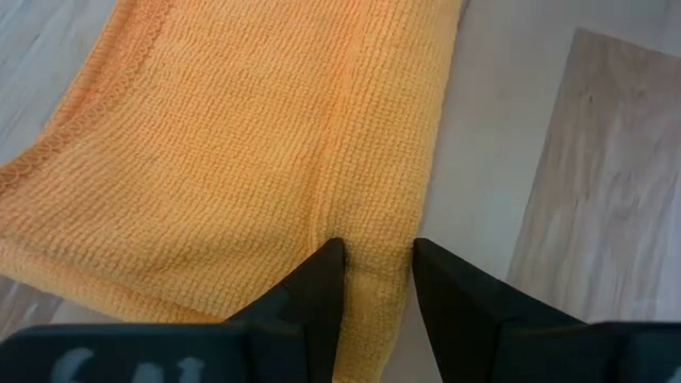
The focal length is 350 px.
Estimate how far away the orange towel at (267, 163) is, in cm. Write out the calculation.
Actual size ~ 12.7 cm
Edges: (50, 120), (424, 195)
Size in the image = sqrt((424 - 50)**2 + (195 - 120)**2) = 381 px
Distance = focal length * actual size / size in the image = 350 * 12.7 / 381 = 11.7 cm
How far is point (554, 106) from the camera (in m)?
0.116
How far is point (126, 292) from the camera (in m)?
0.106
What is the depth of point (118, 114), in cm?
11.8
